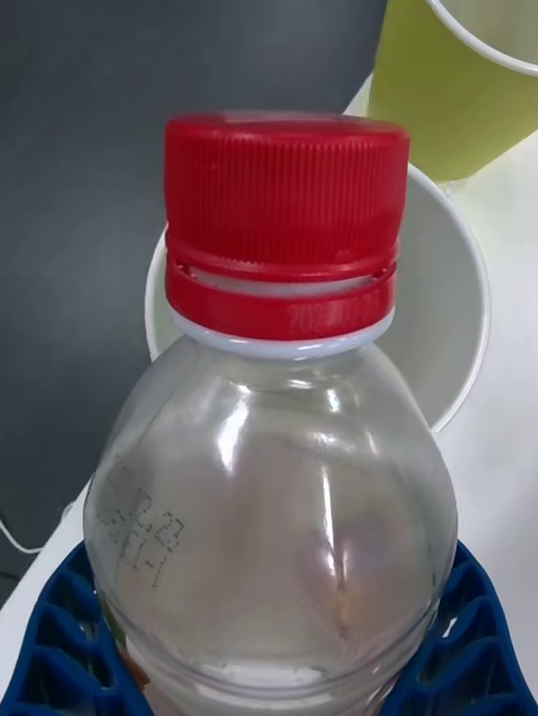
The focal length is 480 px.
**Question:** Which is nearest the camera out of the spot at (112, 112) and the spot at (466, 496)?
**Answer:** spot at (466, 496)

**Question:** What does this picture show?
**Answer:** A close-up of a clear plastic bottle with a red cap between blue gripper fingers, with a white container and a yellow-green one behind it.

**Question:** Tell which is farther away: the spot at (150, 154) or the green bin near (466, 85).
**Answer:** spot at (150, 154)

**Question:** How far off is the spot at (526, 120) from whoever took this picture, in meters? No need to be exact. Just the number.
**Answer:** 0.37

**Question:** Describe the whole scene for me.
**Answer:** A clear plastic bottle with a red screw cap stands upright close to the camera, with dark blue ribbed gripper fingers on either side of its lower part. Behind it is a round white container on a white surface, with a yellow-green container at the top right. The area to the left is dark gray.

